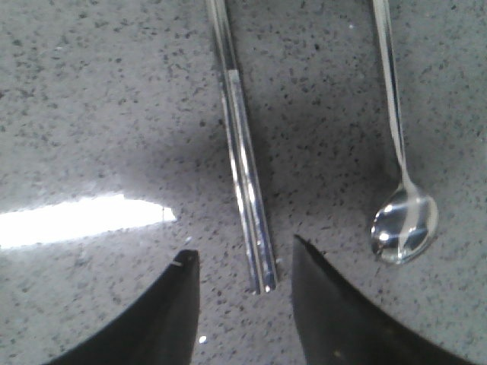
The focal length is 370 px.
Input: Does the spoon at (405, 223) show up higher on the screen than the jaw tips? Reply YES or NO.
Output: YES
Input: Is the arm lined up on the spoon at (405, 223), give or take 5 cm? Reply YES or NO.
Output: NO
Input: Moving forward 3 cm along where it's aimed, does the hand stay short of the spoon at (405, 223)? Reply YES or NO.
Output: YES
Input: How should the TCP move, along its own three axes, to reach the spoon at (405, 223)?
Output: 8.3 cm to the right, then 2.4 cm down, then 8.1 cm forward
